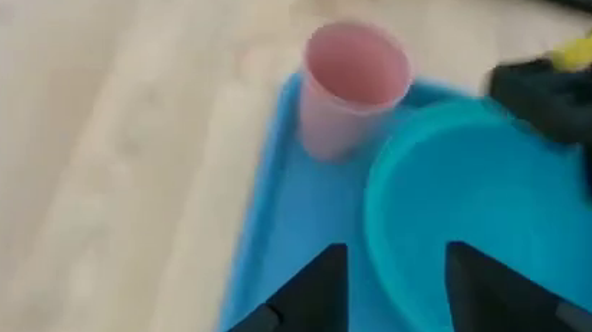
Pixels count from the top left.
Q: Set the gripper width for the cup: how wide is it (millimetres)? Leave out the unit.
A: 79
